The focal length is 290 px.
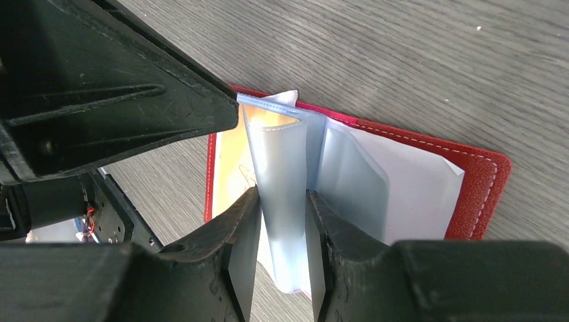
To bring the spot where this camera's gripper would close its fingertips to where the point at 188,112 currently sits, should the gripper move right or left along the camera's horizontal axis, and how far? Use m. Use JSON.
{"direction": "left", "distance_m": 0.037}

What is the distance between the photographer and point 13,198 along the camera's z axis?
28.1 cm

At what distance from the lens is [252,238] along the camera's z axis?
4.59 inches

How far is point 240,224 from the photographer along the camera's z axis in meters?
0.094

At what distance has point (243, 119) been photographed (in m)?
0.167

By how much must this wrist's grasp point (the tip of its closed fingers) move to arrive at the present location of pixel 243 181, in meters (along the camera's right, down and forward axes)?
(-0.023, -0.005, 0.027)

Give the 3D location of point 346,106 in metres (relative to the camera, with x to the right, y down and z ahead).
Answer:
(0.028, -0.026, 0.135)

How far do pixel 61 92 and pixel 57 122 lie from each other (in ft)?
0.039

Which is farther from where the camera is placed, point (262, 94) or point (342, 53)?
point (262, 94)

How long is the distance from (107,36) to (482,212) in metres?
0.145

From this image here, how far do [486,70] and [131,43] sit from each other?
0.399 ft

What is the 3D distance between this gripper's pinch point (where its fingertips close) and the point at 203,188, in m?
0.088

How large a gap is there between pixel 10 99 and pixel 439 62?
145 mm

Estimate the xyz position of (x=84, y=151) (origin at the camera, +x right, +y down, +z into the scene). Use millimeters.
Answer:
(-76, -4, 108)

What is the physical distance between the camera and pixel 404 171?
12.3 centimetres

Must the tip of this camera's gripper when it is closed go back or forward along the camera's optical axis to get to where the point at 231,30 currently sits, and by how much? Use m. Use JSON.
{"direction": "forward", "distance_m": 0.021}

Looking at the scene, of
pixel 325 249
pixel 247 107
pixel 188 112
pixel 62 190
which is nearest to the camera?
pixel 325 249

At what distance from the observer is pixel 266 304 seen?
0.643 ft

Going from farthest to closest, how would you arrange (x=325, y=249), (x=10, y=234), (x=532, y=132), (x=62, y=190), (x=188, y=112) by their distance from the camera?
(x=62, y=190), (x=10, y=234), (x=188, y=112), (x=532, y=132), (x=325, y=249)

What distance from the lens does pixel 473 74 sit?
0.338ft

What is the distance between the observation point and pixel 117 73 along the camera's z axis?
0.101 metres

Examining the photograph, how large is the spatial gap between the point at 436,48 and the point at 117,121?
4.89 inches

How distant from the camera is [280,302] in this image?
0.614 feet

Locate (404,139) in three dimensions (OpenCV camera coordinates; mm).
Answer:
(49, -10, 121)

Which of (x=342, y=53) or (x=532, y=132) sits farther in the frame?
(x=342, y=53)

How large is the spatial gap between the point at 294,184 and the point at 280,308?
10.2 cm

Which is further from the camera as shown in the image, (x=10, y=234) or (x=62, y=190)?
(x=62, y=190)
